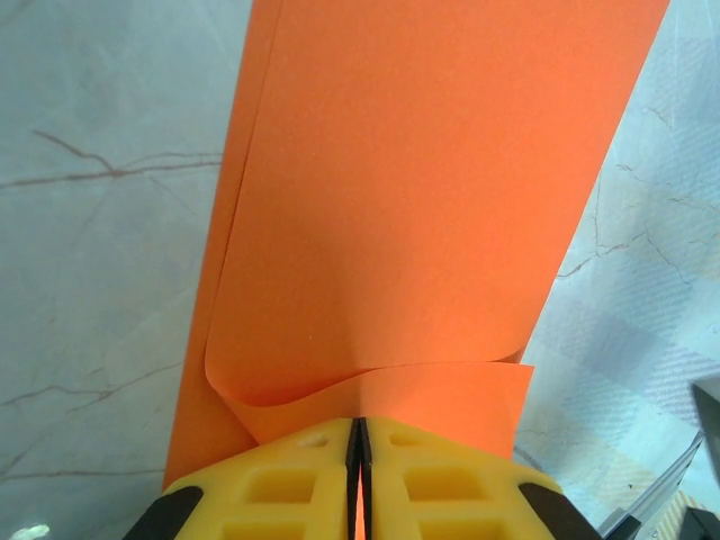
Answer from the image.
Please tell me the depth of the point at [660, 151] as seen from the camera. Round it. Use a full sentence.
The depth of the point at [660, 151] is 14 centimetres.
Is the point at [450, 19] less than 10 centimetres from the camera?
yes
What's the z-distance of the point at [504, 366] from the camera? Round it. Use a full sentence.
Relative to the camera, the point at [504, 366] sits at a depth of 12 centimetres.
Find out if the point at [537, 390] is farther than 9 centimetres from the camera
yes
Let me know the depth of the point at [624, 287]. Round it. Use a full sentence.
From where the picture was taken, the point at [624, 287] is about 16 centimetres away.
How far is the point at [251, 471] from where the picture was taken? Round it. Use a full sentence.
From the lens, the point at [251, 471] is about 7 centimetres away.
